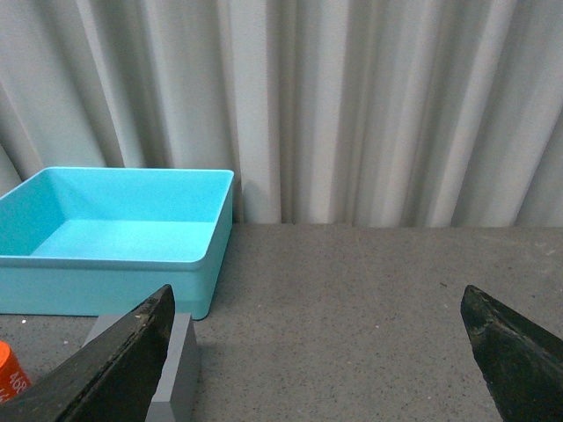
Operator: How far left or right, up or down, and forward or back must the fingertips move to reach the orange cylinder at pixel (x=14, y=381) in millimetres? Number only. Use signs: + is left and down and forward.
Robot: +243, +210, +114
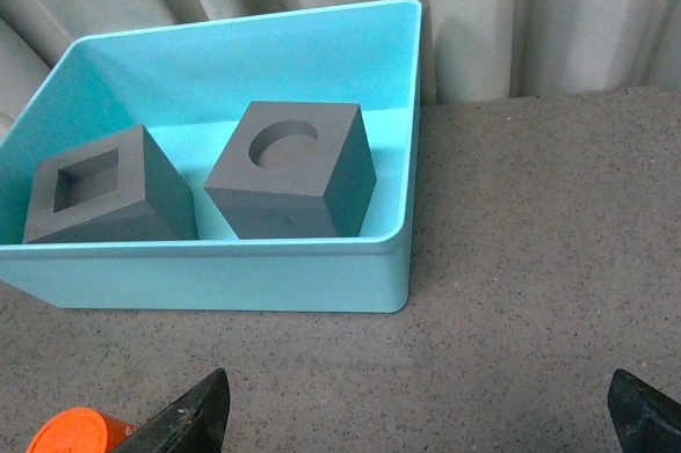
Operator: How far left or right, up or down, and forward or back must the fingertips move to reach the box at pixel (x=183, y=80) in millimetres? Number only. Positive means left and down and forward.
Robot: +190, -14, +400
